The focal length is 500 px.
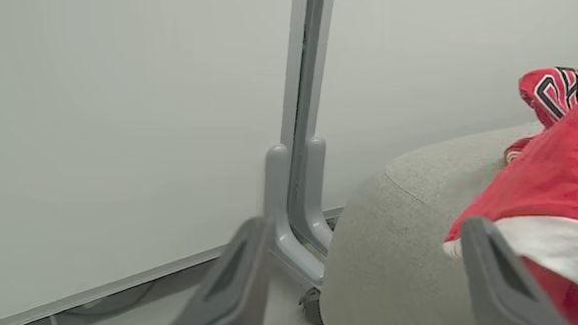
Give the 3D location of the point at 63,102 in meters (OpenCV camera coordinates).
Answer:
(-0.243, -0.065, 0.601)

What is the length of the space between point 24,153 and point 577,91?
58.0 cm

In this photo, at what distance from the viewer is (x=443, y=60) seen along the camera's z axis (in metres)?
0.95

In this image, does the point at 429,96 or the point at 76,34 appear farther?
the point at 429,96

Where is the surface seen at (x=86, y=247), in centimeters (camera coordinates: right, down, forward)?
(-25.7, 11.0, 68.8)

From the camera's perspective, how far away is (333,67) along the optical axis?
0.80 m

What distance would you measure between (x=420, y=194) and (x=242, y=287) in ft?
1.42

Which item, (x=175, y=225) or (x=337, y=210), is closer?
(x=175, y=225)

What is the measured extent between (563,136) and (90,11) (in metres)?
0.52

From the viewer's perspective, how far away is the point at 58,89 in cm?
59.2

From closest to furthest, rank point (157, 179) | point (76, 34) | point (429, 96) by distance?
point (76, 34), point (157, 179), point (429, 96)

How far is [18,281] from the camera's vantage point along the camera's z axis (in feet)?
2.15

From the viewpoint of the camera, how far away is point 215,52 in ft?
2.23

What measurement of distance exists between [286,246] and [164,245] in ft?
0.63

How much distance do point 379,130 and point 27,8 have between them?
0.58m

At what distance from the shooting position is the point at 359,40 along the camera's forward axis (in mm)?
810

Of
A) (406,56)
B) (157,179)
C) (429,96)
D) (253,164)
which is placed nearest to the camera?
(157,179)

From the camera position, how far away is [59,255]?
0.67 meters

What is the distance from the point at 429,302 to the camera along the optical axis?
0.45 m

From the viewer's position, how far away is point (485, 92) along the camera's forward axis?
1.09 metres

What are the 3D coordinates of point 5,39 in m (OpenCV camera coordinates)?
(-0.274, -0.120, 0.546)

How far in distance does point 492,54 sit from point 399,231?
716mm

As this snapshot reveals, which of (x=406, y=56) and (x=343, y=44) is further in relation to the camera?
(x=406, y=56)
